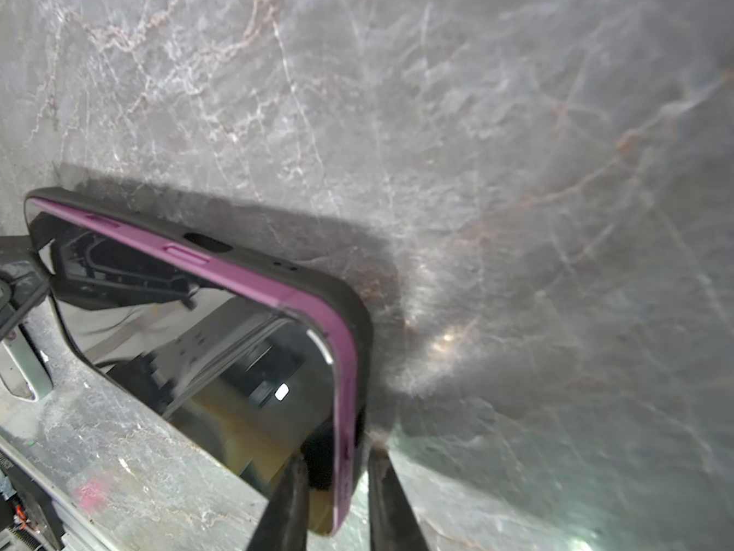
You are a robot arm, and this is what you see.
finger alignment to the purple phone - Left by 3 cm, up by 3 cm.
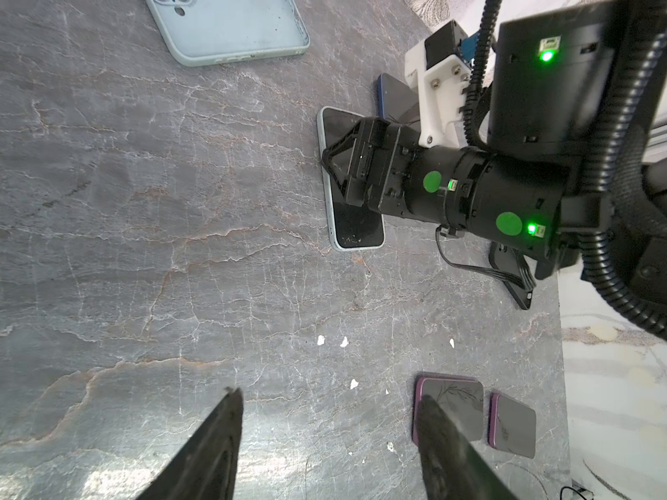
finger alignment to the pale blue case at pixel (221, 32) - Left by 10 cm, up by 14 cm.
